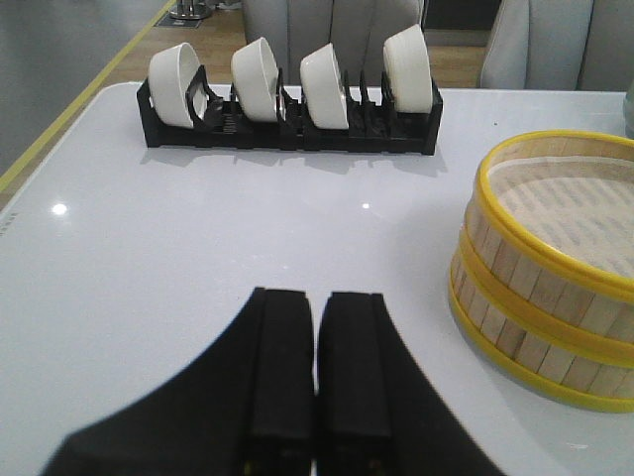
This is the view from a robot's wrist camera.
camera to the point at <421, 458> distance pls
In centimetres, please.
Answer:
I'd estimate 6.7cm.
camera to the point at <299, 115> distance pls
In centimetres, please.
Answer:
I'd estimate 71.8cm.
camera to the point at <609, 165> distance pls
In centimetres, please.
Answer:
I'd estimate 39.9cm.
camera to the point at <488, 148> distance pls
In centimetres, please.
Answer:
I'd estimate 70.1cm.
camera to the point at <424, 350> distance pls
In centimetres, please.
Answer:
I'd estimate 42.0cm.
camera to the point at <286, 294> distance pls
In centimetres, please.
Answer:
I'd estimate 11.3cm.
